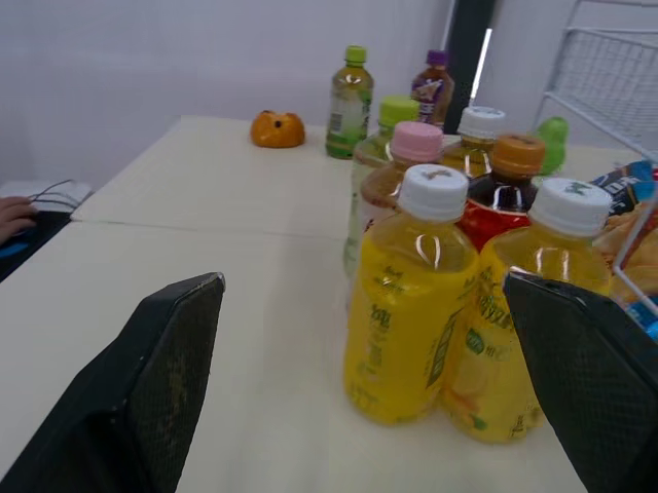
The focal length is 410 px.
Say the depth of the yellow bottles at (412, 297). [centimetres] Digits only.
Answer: 19.5
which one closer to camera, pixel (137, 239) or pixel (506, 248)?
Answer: pixel (506, 248)
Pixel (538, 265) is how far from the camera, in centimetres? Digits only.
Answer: 18.4
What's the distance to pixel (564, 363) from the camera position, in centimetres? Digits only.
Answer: 7.6
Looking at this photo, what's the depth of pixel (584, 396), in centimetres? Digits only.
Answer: 7.1
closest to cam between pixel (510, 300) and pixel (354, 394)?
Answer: pixel (510, 300)
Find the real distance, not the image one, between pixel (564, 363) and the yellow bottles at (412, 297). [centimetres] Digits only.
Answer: 11.8
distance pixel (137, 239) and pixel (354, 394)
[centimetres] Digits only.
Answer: 27.7
